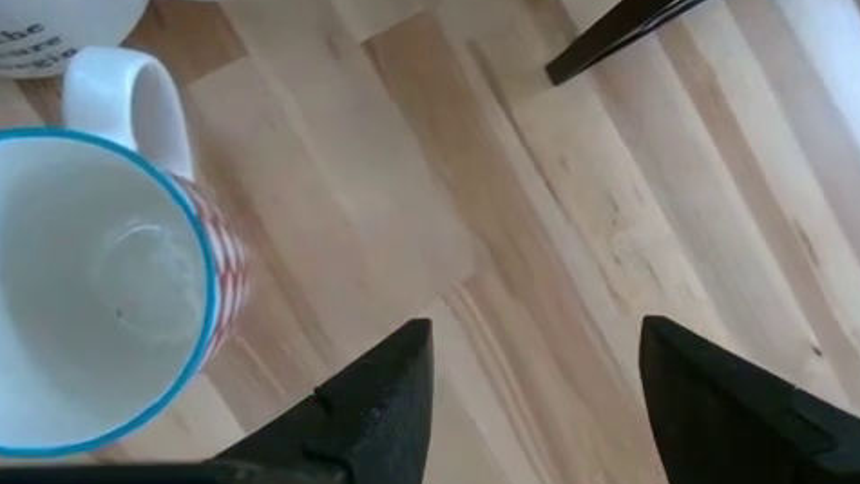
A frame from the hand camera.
### From the camera, how far is the white handle near [120, 93]? Tell me briefly.
0.164 m.

### Would the patterned mug remain out ahead of the end effector after it moves 0.18 m forward? Write 1 for yes and 0 for no.
0

### My fingers vs the white handle near [120, 93]: how far apart, left to right? Tell me briefly.
Looks like 0.114 m left.

